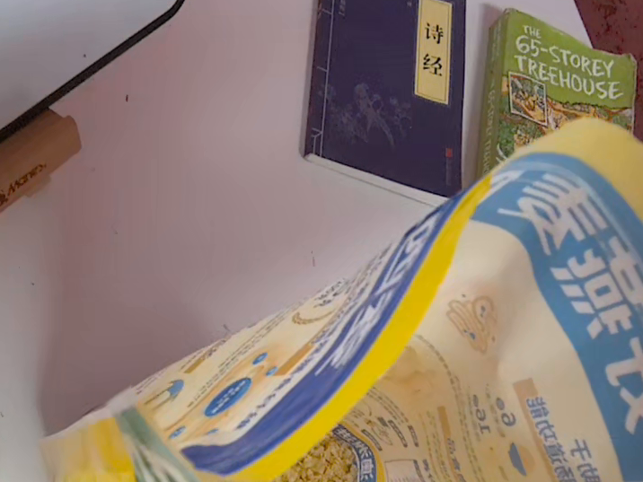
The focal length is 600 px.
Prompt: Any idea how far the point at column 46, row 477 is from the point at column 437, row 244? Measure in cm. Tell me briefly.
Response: Roughly 27.4 centimeters.

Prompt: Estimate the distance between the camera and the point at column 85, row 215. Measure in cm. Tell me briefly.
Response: About 36.1 centimeters from the camera.

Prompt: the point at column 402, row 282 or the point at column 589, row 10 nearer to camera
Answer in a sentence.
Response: The point at column 402, row 282 is the nearer one.

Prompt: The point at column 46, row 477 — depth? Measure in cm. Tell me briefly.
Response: Looks like 29.8 centimeters.

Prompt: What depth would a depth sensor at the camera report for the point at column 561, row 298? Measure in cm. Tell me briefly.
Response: 16.3 centimeters from the camera.

